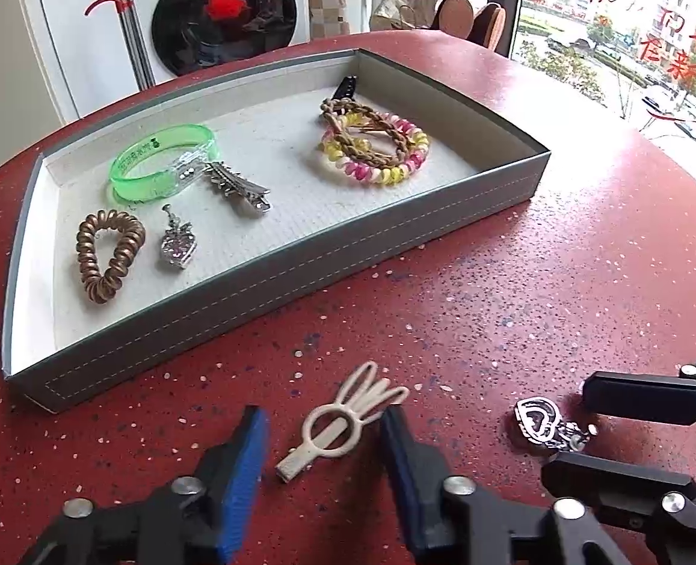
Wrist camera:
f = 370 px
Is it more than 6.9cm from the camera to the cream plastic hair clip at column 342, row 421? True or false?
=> true
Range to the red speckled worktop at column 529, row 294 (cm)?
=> Roughly 16.4cm from the viewpoint.
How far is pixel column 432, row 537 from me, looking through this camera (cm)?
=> It's roughly 6.1cm from the lens.
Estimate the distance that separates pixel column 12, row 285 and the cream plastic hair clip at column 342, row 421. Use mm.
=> 159mm or so.
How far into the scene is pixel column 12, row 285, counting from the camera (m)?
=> That's 0.118m.
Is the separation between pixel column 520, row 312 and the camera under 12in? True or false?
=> true
